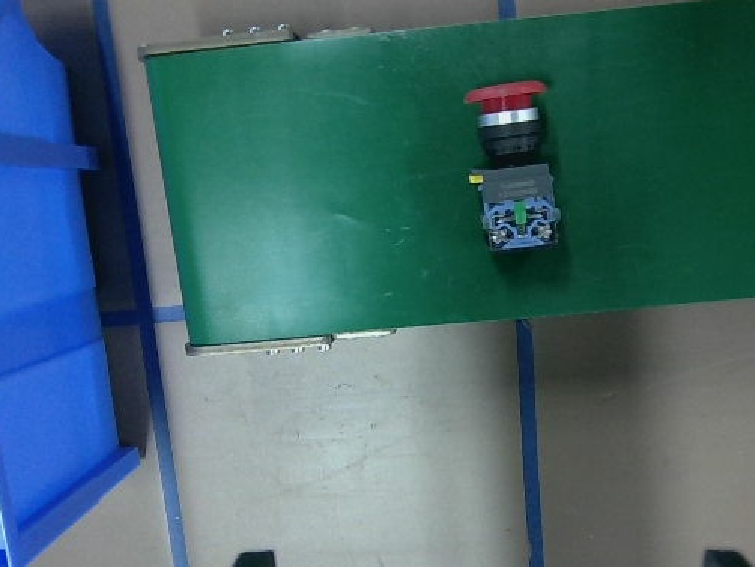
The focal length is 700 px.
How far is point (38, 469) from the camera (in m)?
0.364
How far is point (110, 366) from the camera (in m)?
0.450
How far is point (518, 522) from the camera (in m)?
0.463
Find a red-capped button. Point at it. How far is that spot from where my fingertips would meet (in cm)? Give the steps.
Where the fingertips would meet: pixel (495, 564), depth ≈ 16.0 cm
Red-capped button: pixel (506, 97), depth ≈ 34.6 cm
Ahead = object depth − fingertip depth = 34.6 − 16.0 = 18.6 cm
Right of the fingertips ≈ 2.0 cm
Down from the fingertips ≈ -16.5 cm
Total distance = √(ahead² + right² + down²) = √(18.6² + 2.0² + (-16.5)²) = 24.9 cm
